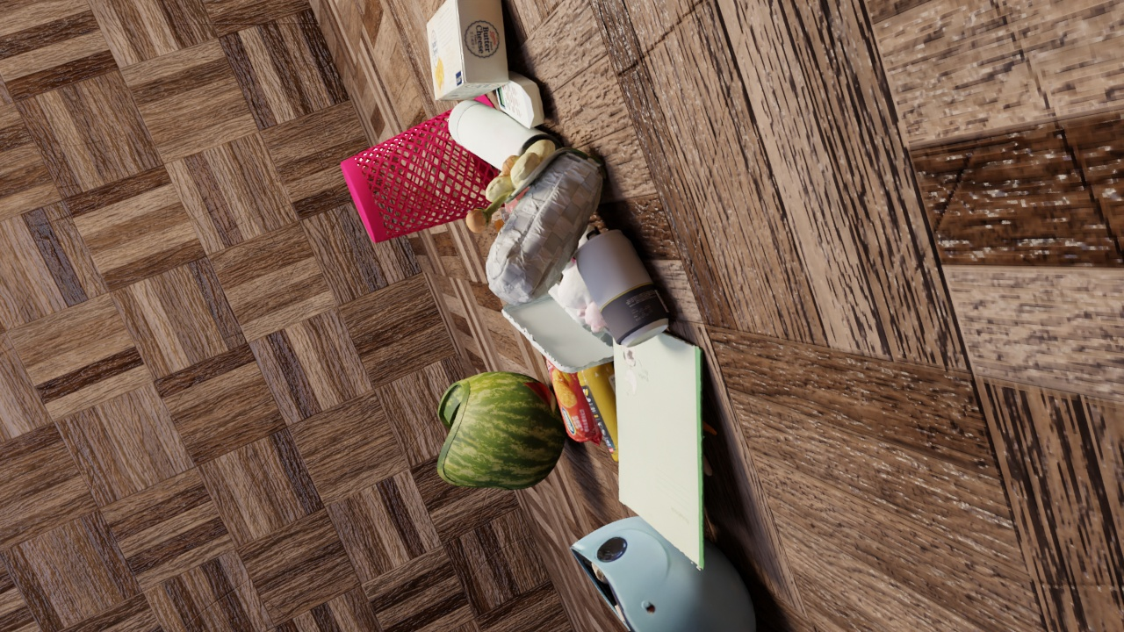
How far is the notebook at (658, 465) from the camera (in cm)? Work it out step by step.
Opposite edges: (666, 333), (669, 542)
Physical size across the view ≈ 23.6 cm
Size in the image = sqrt((669 - 666)^2 + (542 - 333)^2) = 209 px
Focal length ≈ 810 px
Depth = focal length * physical size / size in the image = 810 * 23.6 / 209 = 91.5 cm
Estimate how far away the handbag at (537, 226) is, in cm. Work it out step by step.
Opposite edges: (577, 150), (503, 304)
Physical size across the view ≈ 18.5 cm
Size in the image = sqrt((577 - 503)^2 + (304 - 150)^2) = 171 px
Depth = focal length * physical size / size in the image = 810 * 18.5 / 171 = 87.6 cm
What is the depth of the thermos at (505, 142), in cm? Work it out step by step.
Opposite edges: (449, 115), (548, 162)
Physical size across the view ≈ 13.9 cm
Size in the image = sqrt((548 - 449)^2 + (162 - 115)^2) = 110 px
Depth = focal length * physical size / size in the image = 810 * 13.9 / 110 = 102.4 cm
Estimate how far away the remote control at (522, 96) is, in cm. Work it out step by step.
Opposite edges: (495, 89), (543, 121)
Physical size across the view ≈ 6.9 cm
Size in the image = sqrt((543 - 495)^2 + (121 - 89)^2) = 58 px
Depth = focal length * physical size / size in the image = 810 * 6.9 / 58 = 96.4 cm
